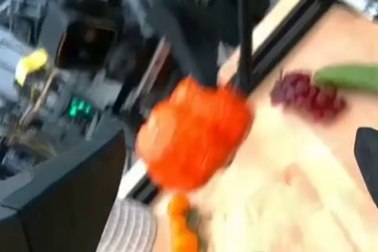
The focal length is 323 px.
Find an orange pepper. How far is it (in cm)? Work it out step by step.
Pixel: (192, 130)
Endpoints: (149, 175), (237, 90)
Size in pixels = sqrt((237 - 149)^2 + (175 - 90)^2) = 122 px
Actual size: about 7.7 cm
Distance = focal length * actual size / size in pixels = 323 * 7.7 / 122 = 20.4 cm
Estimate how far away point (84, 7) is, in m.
0.241
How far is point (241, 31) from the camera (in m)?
0.602
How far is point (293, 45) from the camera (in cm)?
63.3
